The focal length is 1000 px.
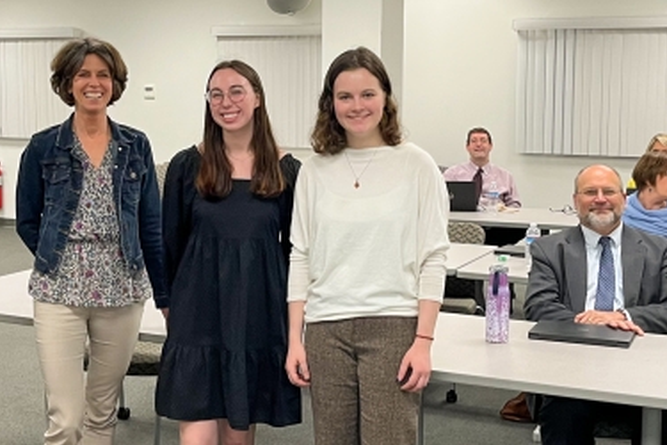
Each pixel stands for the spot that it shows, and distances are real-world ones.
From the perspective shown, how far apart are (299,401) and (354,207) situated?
65 cm

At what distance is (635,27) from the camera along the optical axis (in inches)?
328

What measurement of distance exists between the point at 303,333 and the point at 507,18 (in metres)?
6.73

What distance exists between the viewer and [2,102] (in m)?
11.7

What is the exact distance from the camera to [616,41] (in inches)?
332

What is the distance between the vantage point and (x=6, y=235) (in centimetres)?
1117

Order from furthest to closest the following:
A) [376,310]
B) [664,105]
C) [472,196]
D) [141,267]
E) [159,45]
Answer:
1. [159,45]
2. [664,105]
3. [472,196]
4. [141,267]
5. [376,310]

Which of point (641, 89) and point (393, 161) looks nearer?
point (393, 161)

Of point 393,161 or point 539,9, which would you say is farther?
point 539,9

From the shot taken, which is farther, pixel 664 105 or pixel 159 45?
pixel 159 45

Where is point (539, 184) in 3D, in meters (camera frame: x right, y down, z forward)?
(1.88, -0.35, 9.01)

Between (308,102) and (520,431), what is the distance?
234 inches

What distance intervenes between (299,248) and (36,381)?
3177mm

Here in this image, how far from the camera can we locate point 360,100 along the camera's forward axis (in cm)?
263

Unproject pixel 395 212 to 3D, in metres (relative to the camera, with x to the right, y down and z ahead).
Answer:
(0.16, -0.03, 2.62)

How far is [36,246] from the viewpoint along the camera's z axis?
3068 mm

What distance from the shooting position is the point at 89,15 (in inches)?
435

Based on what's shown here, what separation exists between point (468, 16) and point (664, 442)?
6.51 metres

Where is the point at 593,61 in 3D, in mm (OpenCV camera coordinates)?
(2252, -1397, 8538)

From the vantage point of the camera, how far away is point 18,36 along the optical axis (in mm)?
11481

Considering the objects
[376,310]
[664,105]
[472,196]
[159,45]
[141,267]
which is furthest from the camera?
[159,45]

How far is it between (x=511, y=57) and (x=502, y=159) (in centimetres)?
92

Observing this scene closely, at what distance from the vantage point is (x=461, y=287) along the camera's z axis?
535cm
